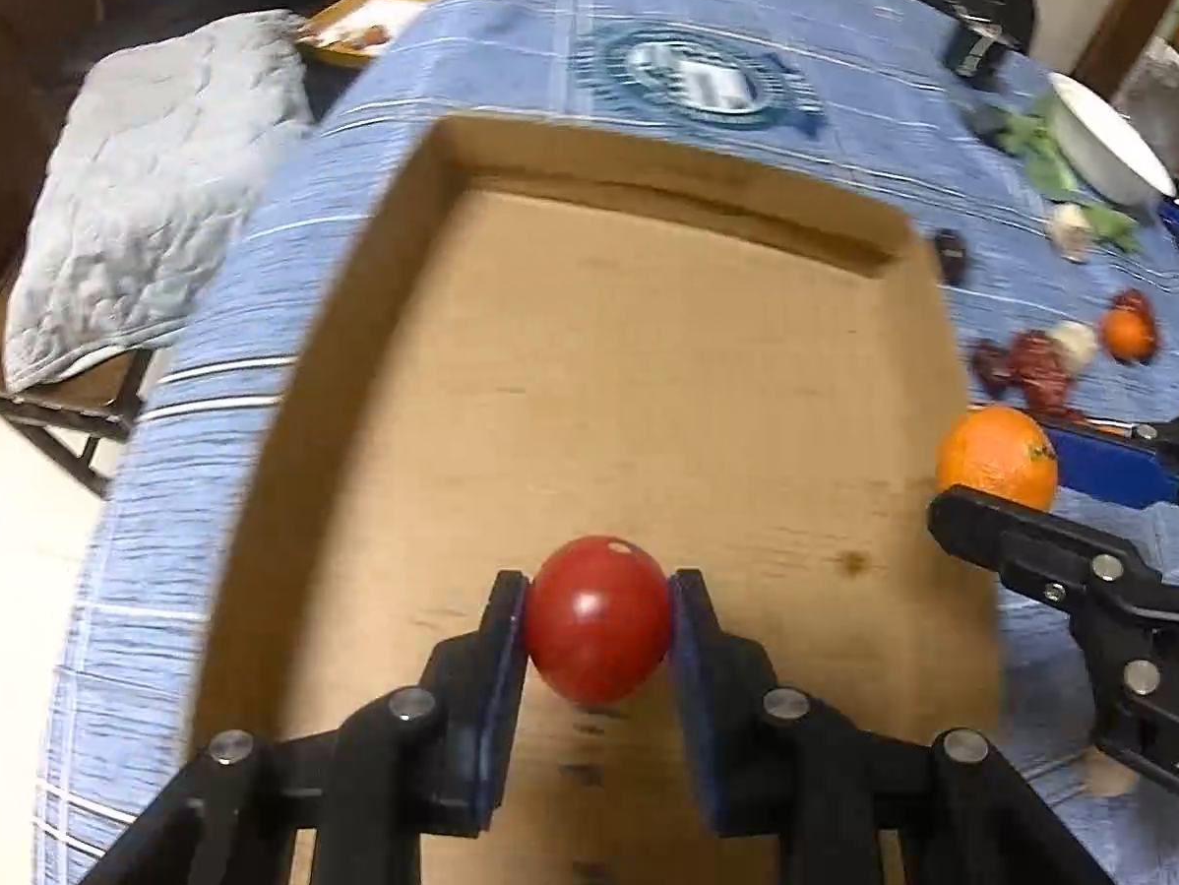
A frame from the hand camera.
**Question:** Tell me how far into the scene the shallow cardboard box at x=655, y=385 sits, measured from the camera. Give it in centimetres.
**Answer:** The shallow cardboard box at x=655, y=385 sits about 20.1 centimetres away.

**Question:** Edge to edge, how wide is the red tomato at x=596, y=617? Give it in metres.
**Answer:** Roughly 0.027 metres.

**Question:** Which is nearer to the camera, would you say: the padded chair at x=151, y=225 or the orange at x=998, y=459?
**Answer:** Pretty sure it's the orange.

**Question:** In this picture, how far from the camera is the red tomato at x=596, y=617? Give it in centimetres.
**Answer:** It's about 10.4 centimetres away.

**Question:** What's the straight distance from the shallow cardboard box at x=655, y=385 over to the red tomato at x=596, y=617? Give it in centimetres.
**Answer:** approx 11.0 centimetres

